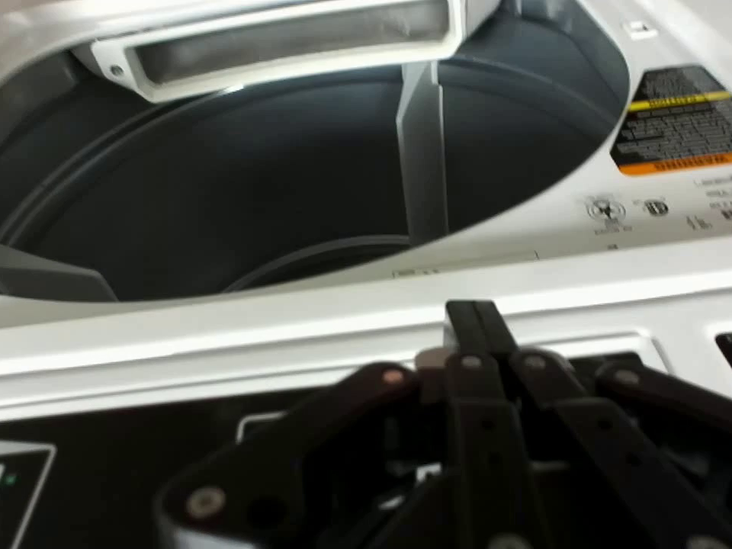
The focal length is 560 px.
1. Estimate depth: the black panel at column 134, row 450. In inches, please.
roughly 8 inches
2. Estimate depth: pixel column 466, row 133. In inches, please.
roughly 31 inches
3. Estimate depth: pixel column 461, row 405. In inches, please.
roughly 4 inches
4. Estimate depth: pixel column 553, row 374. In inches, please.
roughly 5 inches
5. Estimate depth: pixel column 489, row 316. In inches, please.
roughly 6 inches
